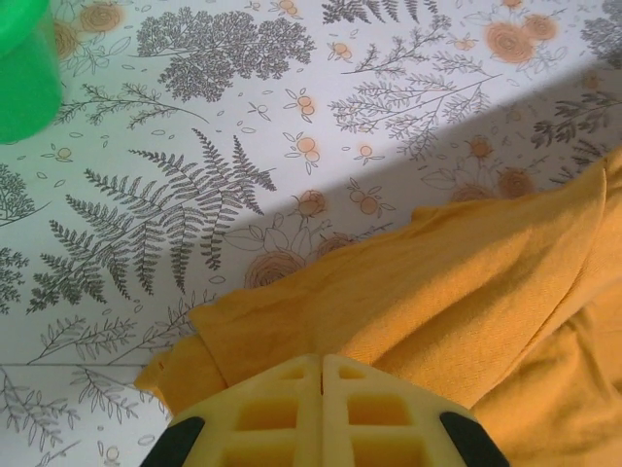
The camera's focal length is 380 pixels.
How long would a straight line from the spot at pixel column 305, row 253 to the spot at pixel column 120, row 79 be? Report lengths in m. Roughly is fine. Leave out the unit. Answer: 0.18
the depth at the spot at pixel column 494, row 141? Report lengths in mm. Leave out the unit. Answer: 289
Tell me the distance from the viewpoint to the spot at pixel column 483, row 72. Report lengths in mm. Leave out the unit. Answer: 311
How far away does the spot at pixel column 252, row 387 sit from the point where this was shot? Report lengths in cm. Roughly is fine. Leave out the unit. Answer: 7
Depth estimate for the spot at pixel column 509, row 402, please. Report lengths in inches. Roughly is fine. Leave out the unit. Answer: 8
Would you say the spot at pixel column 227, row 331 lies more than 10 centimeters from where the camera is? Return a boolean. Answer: true
